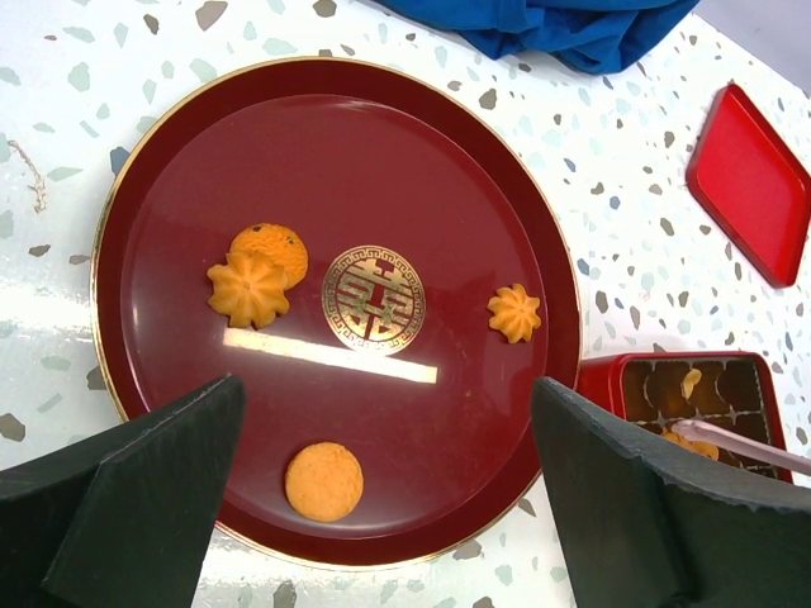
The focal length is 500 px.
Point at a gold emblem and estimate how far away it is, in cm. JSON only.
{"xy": [373, 294], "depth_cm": 31.0}
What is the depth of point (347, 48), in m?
0.343
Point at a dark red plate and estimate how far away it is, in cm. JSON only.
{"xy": [347, 152], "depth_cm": 32.3}
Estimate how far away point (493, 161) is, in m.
0.365
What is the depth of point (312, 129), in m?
0.314
